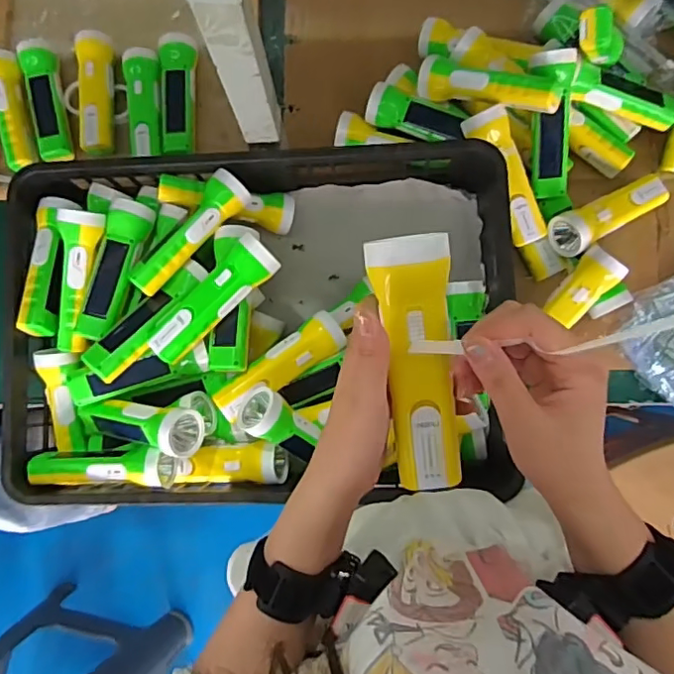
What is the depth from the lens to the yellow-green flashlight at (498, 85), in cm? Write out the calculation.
Edge pixels: (417, 75), (560, 104)
Real span across the line of sight ≈ 17.3 cm
Apparent span = √((560 − 417)² + (104 − 75)²) = 146 px
Focal length ≈ 560 px
Depth = focal length × real span ÷ apparent span = 560 × 17.3 ÷ 146 = 66.4 cm
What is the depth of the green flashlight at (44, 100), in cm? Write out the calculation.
Edge pixels: (33, 38), (62, 161)
Real span across the line of sight ≈ 17.9 cm
Apparent span = √((62 − 33)² + (161 − 38)²) = 126 px
Depth = focal length × real span ÷ apparent span = 560 × 17.9 ÷ 126 = 79.6 cm
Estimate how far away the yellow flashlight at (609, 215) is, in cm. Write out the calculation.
Edge pixels: (550, 243), (669, 189)
Real span across the line of sight ≈ 16.5 cm
Apparent span = √((669 − 550)² + (243 − 189)²) = 131 px
Depth = focal length × real span ÷ apparent span = 560 × 16.5 ÷ 131 = 70.5 cm
